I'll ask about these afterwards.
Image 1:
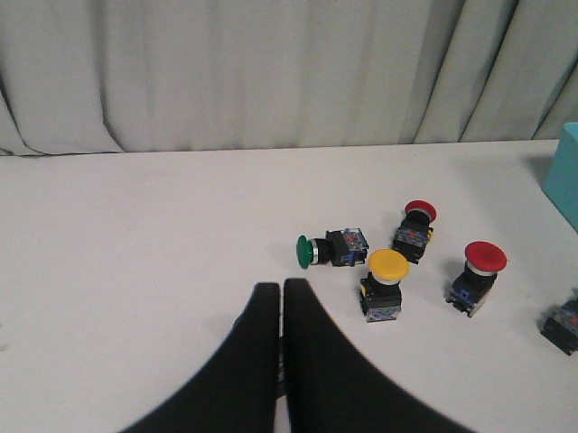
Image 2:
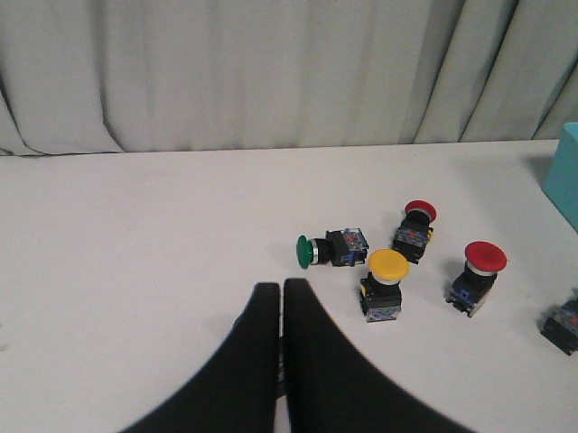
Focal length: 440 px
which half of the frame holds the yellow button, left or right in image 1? Right.
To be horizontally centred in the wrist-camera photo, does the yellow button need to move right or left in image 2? Left.
